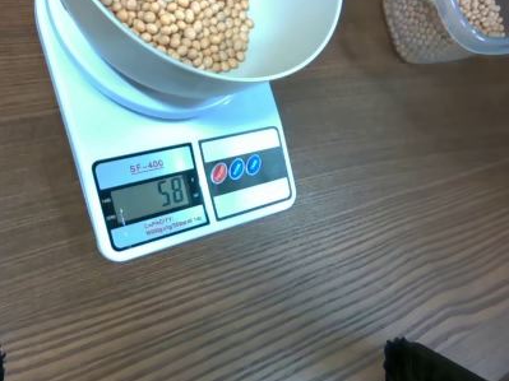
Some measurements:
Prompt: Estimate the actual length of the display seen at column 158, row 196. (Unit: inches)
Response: 1.9 inches.

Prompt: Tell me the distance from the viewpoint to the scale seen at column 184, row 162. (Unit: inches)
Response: 10.6 inches.

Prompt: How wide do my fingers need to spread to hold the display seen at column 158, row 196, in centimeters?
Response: 2.0 centimeters.

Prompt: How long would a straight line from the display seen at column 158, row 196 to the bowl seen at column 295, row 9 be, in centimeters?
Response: 14.6 centimeters.

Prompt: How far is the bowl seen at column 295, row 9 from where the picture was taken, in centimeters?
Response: 25.9 centimeters.

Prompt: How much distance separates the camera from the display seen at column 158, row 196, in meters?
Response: 0.261 meters.

